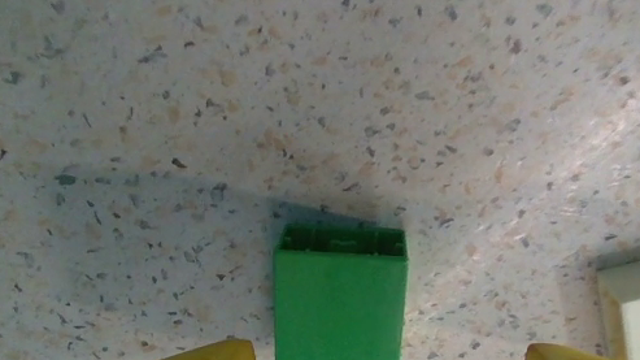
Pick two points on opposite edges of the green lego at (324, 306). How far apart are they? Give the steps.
True span ≈ 3.2 cm
Edges: (273, 306), (404, 308)
Span in the image = √((404 - 273)² + (308 - 306)²) = 131 px
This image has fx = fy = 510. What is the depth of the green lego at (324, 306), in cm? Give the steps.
Distance = focal length × true span / span in the image = 510 × 3.2 / 131 = 12.5 cm
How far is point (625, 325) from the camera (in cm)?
12.4
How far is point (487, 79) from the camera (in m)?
0.12
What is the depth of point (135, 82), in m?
0.12
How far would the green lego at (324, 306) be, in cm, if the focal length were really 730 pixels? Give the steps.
Distance = focal length × true span / span in the image = 730 × 3.2 / 131 = 17.8 cm
